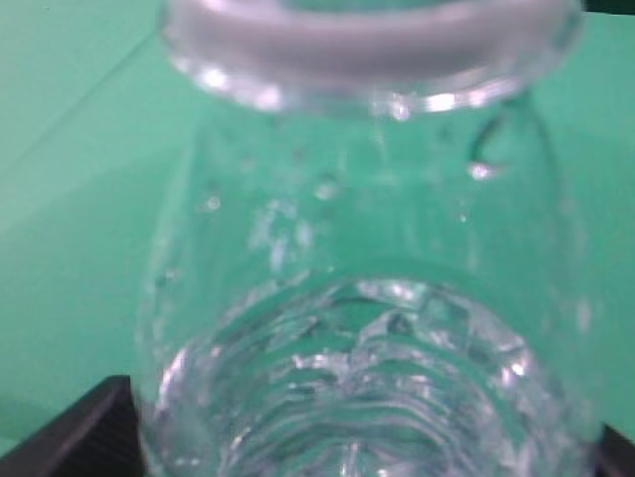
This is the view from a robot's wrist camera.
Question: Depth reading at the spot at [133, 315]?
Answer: 254 millimeters.

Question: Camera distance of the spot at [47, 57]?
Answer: 424 millimeters.

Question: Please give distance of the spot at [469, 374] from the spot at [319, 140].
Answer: 158 millimeters.

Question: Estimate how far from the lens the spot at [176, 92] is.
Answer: 381 millimeters.

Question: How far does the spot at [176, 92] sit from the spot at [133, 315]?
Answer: 172 millimeters.

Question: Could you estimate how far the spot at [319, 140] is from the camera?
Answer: 330 millimeters.

